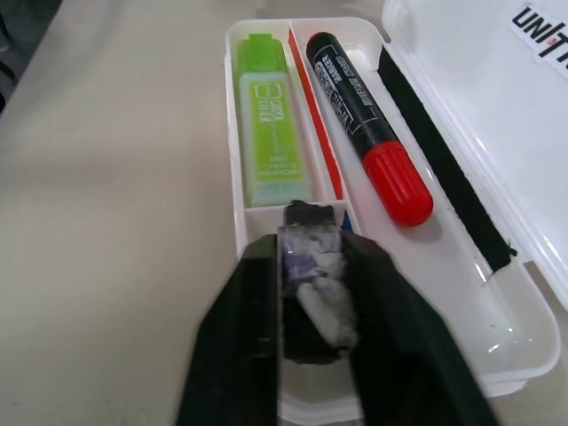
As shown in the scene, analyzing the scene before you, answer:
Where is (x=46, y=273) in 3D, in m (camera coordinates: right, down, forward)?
(-0.084, 0.022, 0.125)

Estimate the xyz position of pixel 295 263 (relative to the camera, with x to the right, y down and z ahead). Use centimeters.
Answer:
(0.4, 1.2, 8.4)

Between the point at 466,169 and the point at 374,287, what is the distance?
0.309ft

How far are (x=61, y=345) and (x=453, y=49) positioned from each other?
0.20 meters

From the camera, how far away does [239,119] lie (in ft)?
0.51

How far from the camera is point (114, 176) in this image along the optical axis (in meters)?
0.15

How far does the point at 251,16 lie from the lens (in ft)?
0.81

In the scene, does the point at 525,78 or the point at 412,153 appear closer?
the point at 525,78

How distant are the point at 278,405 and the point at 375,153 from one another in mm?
104

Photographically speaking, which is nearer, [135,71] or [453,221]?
[453,221]

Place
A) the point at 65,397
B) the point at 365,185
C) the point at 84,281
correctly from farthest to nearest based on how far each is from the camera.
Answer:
the point at 365,185, the point at 84,281, the point at 65,397

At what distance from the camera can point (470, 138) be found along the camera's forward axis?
5.68 inches

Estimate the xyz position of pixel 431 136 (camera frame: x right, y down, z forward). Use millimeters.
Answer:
(66, -33, 152)

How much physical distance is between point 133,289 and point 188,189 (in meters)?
0.05

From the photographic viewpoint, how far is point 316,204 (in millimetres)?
107

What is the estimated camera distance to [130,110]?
18.1 cm

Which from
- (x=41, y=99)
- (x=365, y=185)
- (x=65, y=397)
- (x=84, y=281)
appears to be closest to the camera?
(x=65, y=397)

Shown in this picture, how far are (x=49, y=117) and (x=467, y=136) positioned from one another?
0.20 metres

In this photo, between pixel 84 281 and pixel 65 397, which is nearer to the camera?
pixel 65 397

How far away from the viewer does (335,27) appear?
20.4 cm

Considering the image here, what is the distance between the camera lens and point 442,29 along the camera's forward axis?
0.542 ft

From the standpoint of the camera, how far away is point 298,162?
0.447ft

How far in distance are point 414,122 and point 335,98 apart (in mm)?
39
